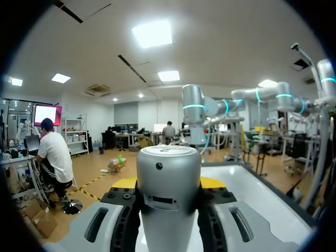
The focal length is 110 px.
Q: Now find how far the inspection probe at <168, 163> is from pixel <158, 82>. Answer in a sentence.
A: In the real scene, pixel <158, 82> and the inspection probe at <168, 163> are separated by 4.00 m, point to point.
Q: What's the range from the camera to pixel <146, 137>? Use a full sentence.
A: The distance between the camera and pixel <146, 137> comes out to 3.83 m.
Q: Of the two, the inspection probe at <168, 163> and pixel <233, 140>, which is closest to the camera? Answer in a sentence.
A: When the inspection probe at <168, 163> and pixel <233, 140> are compared by distance to the camera, the closer is the inspection probe at <168, 163>.
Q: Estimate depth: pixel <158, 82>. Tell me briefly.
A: Measured from the camera, pixel <158, 82> is 3.67 m away.
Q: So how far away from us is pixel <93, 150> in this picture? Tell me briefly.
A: Pixel <93, 150> sits 4.21 m from the camera.
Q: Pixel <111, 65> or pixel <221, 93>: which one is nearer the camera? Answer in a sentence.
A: Of pixel <111, 65> and pixel <221, 93>, the shallower in depth is pixel <111, 65>.
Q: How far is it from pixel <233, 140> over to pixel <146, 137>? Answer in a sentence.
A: Pixel <146, 137> lies at a distance from pixel <233, 140> of about 2.77 m.
